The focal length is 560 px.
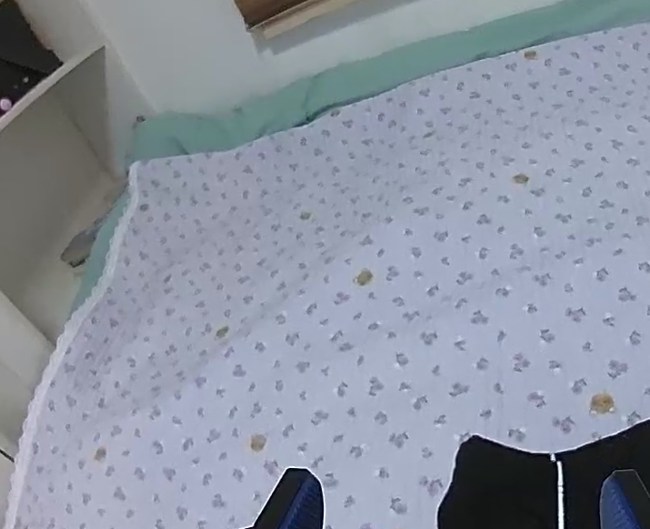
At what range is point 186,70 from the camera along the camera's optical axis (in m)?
1.077

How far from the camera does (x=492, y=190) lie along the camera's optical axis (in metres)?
0.660

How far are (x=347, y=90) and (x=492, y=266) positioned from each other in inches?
22.09

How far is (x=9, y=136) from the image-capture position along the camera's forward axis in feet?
3.440

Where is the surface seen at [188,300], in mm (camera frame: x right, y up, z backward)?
(-200, -48, -803)

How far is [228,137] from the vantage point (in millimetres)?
1102

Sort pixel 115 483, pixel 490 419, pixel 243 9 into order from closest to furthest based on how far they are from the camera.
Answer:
pixel 490 419
pixel 115 483
pixel 243 9

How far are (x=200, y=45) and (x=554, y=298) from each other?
0.846 m

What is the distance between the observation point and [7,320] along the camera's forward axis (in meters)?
0.902

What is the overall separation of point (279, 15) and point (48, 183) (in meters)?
0.626

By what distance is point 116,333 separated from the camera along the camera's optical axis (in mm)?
843

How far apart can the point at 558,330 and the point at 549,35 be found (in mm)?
614

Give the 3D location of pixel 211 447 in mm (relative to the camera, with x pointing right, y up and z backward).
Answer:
(-132, -195, -592)

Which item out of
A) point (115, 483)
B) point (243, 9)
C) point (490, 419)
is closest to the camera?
point (490, 419)

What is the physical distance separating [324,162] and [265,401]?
0.426 m

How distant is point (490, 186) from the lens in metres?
0.667

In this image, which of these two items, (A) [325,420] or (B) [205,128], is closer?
(A) [325,420]

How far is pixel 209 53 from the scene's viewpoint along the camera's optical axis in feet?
3.419

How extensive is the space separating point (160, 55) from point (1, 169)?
0.400 m

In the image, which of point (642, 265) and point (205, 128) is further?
point (205, 128)

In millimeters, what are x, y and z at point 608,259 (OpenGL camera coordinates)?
(281, 10, -511)

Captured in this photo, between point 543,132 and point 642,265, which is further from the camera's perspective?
point 543,132

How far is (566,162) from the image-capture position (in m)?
0.638
